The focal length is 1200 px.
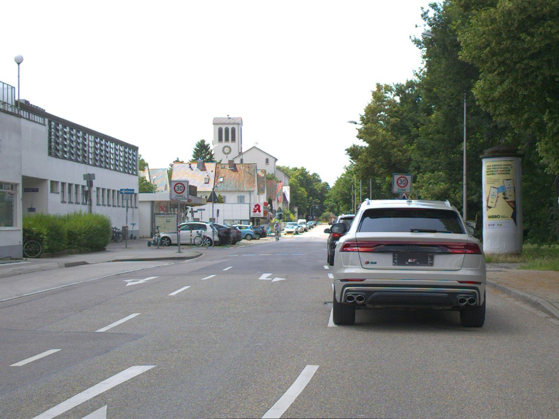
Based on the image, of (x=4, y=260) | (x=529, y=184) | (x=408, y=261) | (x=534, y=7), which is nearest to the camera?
(x=408, y=261)

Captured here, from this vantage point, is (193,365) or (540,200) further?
(540,200)

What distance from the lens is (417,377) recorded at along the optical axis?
426 inches

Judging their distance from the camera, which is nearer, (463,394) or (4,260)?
(463,394)

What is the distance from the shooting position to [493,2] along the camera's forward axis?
23913mm

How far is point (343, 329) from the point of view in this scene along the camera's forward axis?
15324 millimetres

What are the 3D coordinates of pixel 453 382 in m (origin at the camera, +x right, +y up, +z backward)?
(1.53, -1.51, -10.46)

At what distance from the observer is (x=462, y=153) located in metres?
49.2

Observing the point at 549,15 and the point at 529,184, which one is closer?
the point at 549,15

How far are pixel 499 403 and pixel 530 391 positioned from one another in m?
0.70

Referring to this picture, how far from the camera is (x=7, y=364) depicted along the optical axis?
40.0ft

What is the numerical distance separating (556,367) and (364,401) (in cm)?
313

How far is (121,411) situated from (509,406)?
2.98 m

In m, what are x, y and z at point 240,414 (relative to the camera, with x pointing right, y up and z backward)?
(-0.28, -1.46, -8.57)

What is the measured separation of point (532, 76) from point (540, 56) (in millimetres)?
444

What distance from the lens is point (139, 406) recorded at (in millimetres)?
9039

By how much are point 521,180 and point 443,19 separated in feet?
21.4

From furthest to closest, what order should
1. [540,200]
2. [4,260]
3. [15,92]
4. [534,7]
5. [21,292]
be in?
[540,200], [15,92], [4,260], [21,292], [534,7]

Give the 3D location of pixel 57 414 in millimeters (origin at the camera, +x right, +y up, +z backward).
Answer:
(-1619, -1493, -8780)

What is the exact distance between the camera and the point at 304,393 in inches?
382

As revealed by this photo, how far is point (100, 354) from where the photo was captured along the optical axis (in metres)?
13.0

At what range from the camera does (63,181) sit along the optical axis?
224 feet

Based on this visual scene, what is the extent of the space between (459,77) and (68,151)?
32133mm
